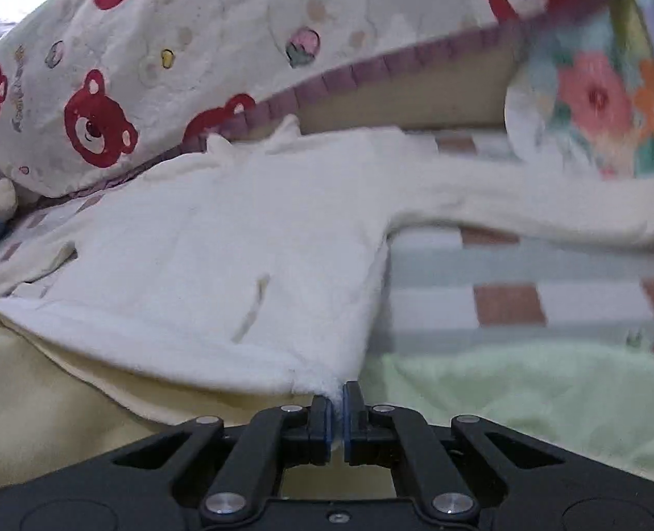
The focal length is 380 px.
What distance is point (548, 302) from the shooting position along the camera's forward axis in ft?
1.08

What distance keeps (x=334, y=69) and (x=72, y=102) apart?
63.4cm

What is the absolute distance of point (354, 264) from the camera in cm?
40.8

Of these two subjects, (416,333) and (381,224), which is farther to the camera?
(381,224)

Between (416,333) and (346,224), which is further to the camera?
(346,224)

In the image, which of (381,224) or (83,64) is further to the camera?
(83,64)

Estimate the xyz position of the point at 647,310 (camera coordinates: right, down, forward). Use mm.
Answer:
(327, 36, 289)

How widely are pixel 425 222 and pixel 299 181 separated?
0.666ft

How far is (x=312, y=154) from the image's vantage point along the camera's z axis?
614 millimetres

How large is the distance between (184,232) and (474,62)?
1.862ft

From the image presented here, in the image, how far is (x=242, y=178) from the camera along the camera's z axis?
60.9 centimetres

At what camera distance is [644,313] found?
287 millimetres

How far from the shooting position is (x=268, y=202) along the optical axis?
53.4 centimetres

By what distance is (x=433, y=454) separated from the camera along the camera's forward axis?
6.8cm

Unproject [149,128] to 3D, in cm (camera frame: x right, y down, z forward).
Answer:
(-39.5, -31.4, 75.9)

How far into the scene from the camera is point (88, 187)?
0.87 metres

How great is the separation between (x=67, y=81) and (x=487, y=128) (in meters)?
0.94

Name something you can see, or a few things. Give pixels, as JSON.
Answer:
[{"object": "pale green towel", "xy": [548, 402]}]
